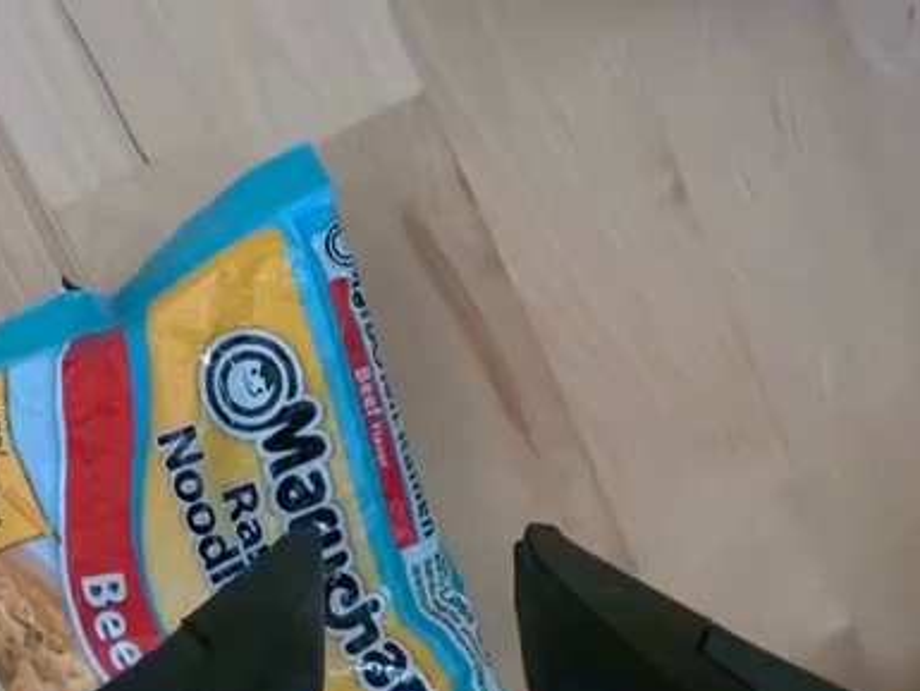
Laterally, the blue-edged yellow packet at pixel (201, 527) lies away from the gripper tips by 0.04 m left.
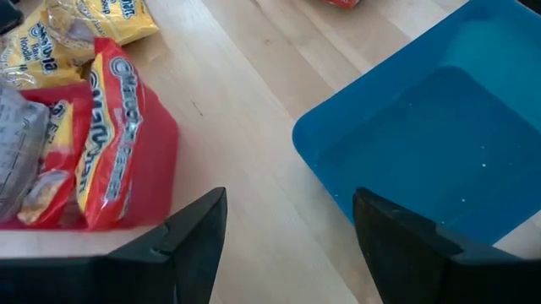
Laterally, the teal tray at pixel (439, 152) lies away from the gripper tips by 0.13 m right.
